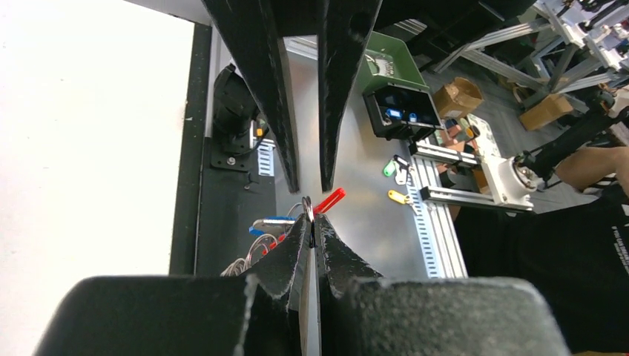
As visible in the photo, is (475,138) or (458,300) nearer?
(458,300)

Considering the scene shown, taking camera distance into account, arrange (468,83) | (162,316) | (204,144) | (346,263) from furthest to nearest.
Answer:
(468,83)
(204,144)
(346,263)
(162,316)

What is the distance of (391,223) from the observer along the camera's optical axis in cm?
69.2

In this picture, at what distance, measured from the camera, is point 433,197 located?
0.769 metres

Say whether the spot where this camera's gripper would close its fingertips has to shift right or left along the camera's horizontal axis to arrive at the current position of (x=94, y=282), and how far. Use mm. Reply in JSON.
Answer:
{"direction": "left", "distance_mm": 22}

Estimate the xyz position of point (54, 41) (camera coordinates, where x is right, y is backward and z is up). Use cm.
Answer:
(-42.8, -51.5, 22.6)

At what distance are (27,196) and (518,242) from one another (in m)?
1.082

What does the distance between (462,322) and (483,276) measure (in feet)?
3.493

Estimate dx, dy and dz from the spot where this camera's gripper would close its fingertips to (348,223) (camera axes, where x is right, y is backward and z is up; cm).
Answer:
(6.0, -48.7, -6.5)

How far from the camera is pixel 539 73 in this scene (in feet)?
11.129

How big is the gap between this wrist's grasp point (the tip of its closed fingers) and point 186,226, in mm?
394

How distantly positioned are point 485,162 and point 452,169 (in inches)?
4.47

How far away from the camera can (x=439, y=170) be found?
86.0 centimetres

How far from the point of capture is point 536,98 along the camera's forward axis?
3.483 meters

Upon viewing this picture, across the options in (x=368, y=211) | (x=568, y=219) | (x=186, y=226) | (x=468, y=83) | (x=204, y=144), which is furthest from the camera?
(x=468, y=83)

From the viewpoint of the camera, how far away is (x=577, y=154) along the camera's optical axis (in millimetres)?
793

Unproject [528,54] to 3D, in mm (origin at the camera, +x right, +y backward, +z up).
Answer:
(2178, -3294, 1313)

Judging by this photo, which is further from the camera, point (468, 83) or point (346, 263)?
point (468, 83)

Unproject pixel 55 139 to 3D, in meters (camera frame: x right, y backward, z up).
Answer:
(-0.375, -0.453, 0.060)

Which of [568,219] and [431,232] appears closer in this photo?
[431,232]

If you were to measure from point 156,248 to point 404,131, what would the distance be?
58.5 centimetres

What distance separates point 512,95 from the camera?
142.88 inches

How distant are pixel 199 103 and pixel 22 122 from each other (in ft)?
0.828

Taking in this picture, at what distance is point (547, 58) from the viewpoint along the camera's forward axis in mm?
3475

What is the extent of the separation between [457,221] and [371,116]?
0.477 m

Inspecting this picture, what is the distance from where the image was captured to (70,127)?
0.469 metres

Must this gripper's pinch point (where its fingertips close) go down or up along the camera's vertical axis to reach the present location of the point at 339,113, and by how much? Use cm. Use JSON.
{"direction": "up", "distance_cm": 4.5}
